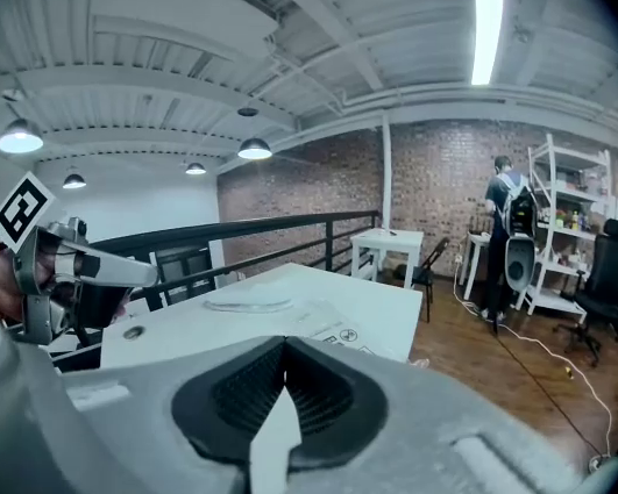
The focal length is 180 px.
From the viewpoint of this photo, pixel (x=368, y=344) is 0.3 meters away.
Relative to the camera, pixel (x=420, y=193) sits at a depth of 2.4 meters.
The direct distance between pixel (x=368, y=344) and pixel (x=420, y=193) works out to 2.8 meters.
